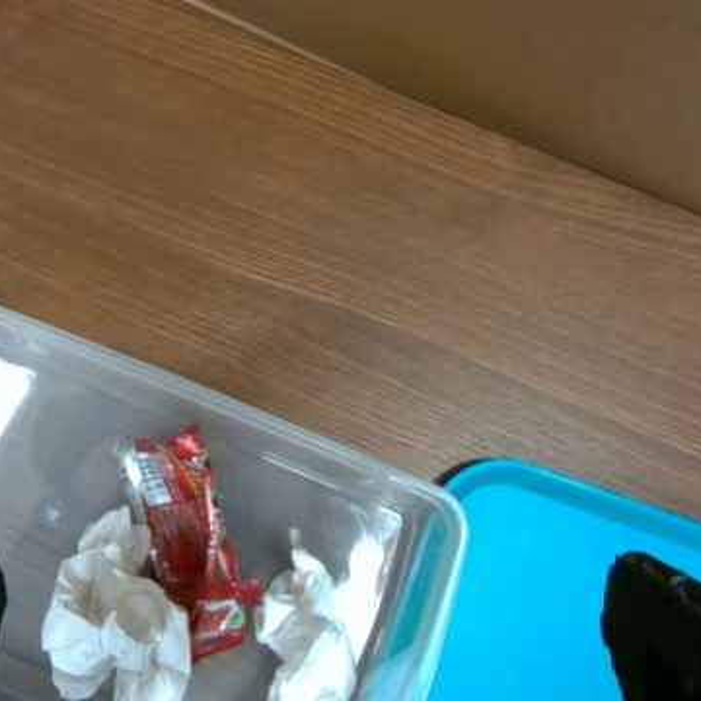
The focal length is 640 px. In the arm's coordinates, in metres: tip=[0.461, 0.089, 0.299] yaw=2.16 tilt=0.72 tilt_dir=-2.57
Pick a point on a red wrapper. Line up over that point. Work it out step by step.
Red wrapper: pixel (172, 487)
Going straight down, the gripper lands at: (291, 535)
Error right in the image ≈ -0.068 m
Error up in the image ≈ 0.026 m
Image right, in the arm's axes = (cos(yaw), sin(yaw)) = (cos(2.16), sin(2.16)) = (-0.556, 0.831)
Image up, in the arm's axes = (-sin(yaw), cos(yaw)) = (-0.831, -0.556)
Move = error right · image right + error up · image up = -0.068 · (-0.556, 0.831) + 0.026 · (-0.831, -0.556) = (0.016, -0.071) m
New position = tip + move = (0.461, 0.089) + (0.016, -0.071) = (0.477, 0.018) m
Length of the move = √(0.016² + (-0.071)²) = 0.073 m
Lined up before moving (within 0.02 m)? 0.073 ≥ 0.02, so no
